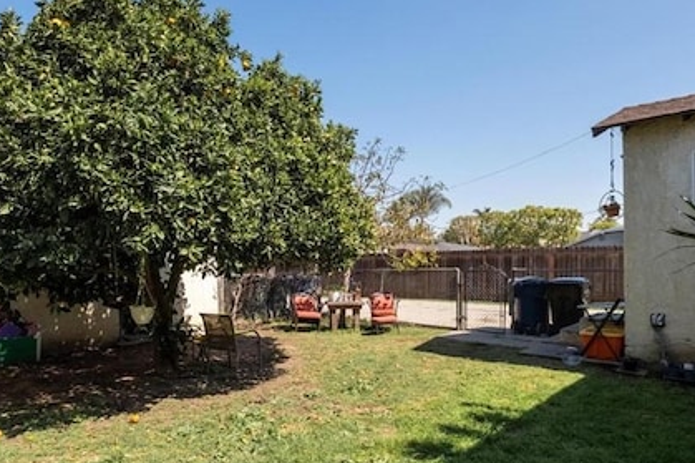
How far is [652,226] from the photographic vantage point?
8.08 metres

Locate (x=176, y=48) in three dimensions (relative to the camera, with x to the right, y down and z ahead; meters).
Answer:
(-2.14, -2.26, 6.54)

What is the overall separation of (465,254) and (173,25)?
853 inches

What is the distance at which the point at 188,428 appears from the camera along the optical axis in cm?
551

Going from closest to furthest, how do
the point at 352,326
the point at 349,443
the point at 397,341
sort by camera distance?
the point at 349,443 < the point at 397,341 < the point at 352,326

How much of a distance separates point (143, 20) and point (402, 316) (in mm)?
13071

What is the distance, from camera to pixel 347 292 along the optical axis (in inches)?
684

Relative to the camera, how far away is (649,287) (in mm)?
8075

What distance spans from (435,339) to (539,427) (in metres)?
6.58

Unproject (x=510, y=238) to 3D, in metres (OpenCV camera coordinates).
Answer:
(12.41, 0.61, 40.43)

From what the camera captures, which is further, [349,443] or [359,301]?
[359,301]

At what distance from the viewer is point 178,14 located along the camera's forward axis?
7152mm

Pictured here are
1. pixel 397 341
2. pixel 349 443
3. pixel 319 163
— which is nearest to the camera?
pixel 349 443

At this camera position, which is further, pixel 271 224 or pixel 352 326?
pixel 352 326

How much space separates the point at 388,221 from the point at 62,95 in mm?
16826

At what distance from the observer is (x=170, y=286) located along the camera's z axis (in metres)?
8.29

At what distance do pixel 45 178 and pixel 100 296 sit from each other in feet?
13.9

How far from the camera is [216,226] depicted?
5800 mm

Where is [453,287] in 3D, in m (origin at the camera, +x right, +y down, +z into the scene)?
(5.11, 2.78, 25.23)

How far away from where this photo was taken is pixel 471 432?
528cm

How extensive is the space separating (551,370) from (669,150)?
12.3 feet

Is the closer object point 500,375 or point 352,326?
point 500,375

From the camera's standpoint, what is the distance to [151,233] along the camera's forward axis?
5144mm
